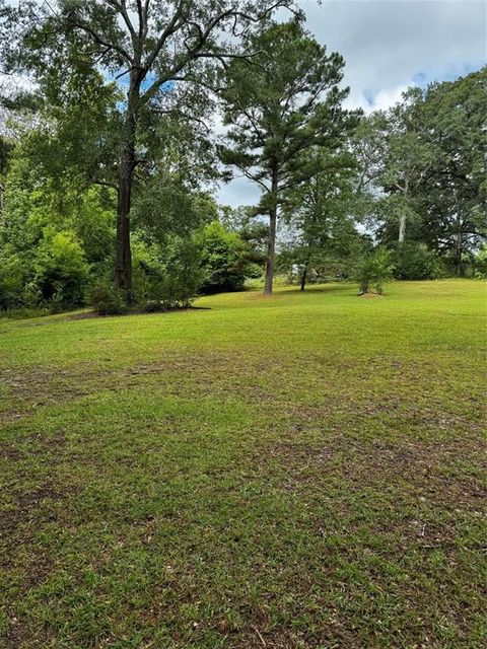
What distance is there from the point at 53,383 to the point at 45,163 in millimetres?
9121

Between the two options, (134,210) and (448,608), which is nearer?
(448,608)

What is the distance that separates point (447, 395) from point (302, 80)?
54.1ft

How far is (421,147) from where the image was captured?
24.7m

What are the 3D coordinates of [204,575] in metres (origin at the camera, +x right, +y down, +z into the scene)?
(-0.14, 0.92, 1.40)

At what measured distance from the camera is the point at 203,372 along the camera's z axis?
3963mm

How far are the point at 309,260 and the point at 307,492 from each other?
17.0 meters

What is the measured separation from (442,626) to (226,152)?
634 inches

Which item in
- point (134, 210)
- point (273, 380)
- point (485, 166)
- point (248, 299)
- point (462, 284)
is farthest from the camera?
point (485, 166)

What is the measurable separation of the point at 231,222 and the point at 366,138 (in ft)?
36.6

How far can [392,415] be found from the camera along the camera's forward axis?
2.83m

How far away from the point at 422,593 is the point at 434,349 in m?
3.98

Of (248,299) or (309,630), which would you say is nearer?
(309,630)

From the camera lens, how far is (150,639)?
1174 millimetres

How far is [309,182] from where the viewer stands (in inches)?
698

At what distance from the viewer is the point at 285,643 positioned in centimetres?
117

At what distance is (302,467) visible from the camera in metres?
2.11

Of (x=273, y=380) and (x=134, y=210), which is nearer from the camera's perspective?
(x=273, y=380)

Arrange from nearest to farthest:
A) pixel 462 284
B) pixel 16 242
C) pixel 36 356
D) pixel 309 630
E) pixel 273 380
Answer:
pixel 309 630 → pixel 273 380 → pixel 36 356 → pixel 16 242 → pixel 462 284

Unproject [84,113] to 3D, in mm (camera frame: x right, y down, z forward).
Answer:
(-4679, -6234, 11188)

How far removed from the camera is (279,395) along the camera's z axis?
3.23 metres

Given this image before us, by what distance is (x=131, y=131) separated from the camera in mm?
9695

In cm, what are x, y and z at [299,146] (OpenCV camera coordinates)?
(239, -755, 1609)
